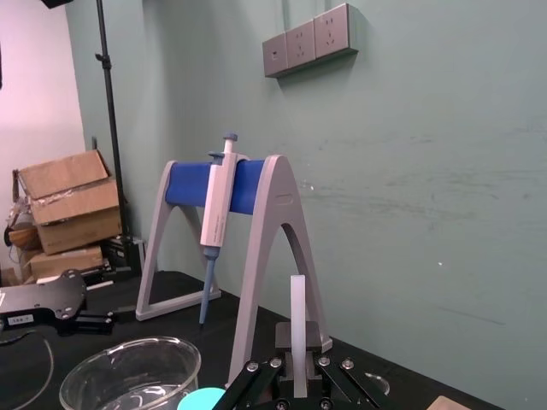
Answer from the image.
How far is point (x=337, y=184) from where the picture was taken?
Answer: 31.0 inches
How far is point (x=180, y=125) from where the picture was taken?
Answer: 50.5 inches
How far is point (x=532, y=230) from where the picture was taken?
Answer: 20.6 inches
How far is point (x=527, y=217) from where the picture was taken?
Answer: 20.7 inches
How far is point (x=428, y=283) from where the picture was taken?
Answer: 25.9 inches
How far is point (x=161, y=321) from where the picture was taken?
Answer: 22.7 inches
